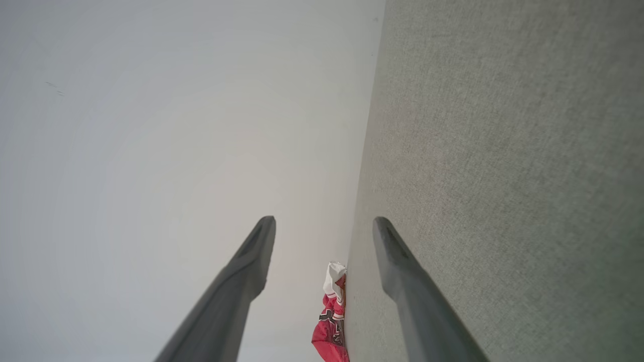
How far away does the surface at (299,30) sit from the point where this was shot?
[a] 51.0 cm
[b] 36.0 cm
[a] 51.0 cm
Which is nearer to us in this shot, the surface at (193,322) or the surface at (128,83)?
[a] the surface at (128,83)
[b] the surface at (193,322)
[b] the surface at (193,322)
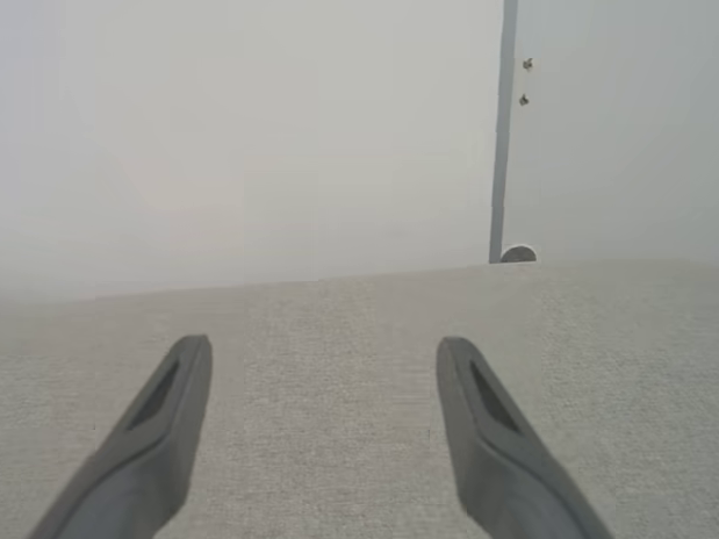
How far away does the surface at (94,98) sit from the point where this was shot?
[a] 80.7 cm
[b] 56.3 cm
[b] 56.3 cm
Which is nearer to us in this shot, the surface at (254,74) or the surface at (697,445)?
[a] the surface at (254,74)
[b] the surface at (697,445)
[b] the surface at (697,445)
